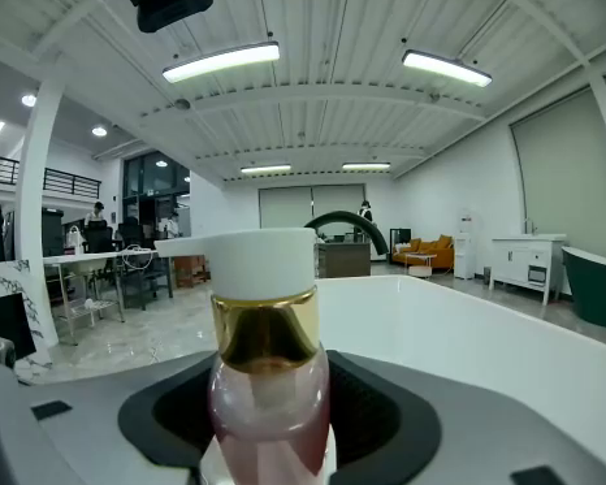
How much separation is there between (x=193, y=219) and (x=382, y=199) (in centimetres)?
531.5

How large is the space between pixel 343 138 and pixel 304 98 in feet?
5.867

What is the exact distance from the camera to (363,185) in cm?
524.5

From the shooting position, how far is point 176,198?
505.8 cm

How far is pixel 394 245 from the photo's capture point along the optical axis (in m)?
5.173

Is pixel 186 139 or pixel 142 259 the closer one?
pixel 142 259

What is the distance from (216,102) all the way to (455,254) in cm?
466.3

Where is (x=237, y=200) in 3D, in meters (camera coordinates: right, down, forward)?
(-1.753, -1.146, 5.090)

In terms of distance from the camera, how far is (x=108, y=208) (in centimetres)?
465.8

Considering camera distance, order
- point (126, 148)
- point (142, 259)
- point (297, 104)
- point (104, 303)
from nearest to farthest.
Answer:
1. point (104, 303)
2. point (142, 259)
3. point (297, 104)
4. point (126, 148)

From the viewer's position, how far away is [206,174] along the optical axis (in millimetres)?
4476

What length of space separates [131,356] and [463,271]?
15.537 ft

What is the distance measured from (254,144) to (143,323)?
3699mm

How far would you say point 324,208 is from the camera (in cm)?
522.7

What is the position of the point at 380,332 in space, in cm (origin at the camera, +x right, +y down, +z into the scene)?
(41.4, 46.2, 94.7)

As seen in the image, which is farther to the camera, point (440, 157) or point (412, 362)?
point (440, 157)

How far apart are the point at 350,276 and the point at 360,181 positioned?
404.7cm

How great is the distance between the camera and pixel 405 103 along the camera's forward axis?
7.648 feet

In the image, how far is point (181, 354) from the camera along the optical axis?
3.725 feet

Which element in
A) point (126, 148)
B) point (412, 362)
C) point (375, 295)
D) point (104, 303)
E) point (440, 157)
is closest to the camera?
point (412, 362)

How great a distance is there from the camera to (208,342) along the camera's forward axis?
134.5 centimetres

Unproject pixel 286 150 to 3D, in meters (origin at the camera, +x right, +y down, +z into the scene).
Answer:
(-0.326, -2.017, 4.107)

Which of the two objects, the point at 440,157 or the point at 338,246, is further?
the point at 440,157
